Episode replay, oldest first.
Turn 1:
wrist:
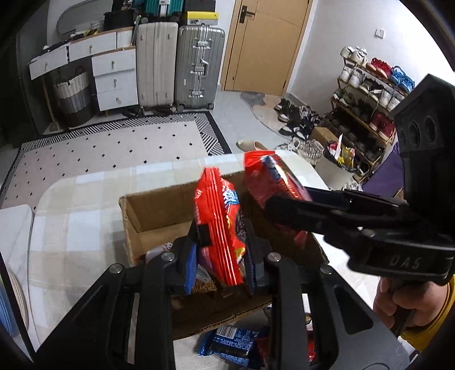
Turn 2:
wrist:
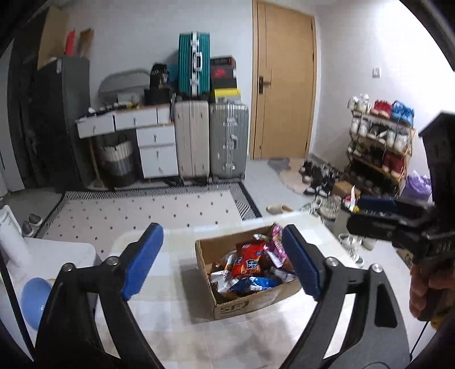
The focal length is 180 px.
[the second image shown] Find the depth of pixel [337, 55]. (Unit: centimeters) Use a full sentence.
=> The distance from the camera to pixel [337, 55] comes out to 158.2 cm.
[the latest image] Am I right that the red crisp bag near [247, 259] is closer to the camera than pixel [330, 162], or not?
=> yes
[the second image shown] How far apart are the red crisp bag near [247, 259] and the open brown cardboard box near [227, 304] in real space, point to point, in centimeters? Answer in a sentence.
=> A straight line from the red crisp bag near [247, 259] to the open brown cardboard box near [227, 304] would be 11.0 cm long.
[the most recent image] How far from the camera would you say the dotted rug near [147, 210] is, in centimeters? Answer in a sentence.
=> The estimated depth of the dotted rug near [147, 210] from the camera is 136.7 cm.
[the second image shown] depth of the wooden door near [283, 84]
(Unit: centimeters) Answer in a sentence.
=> Looking through the camera, the wooden door near [283, 84] is about 202.8 cm away.
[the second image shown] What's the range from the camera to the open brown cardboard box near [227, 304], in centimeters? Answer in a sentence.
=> From the lens, the open brown cardboard box near [227, 304] is about 25.0 cm away.
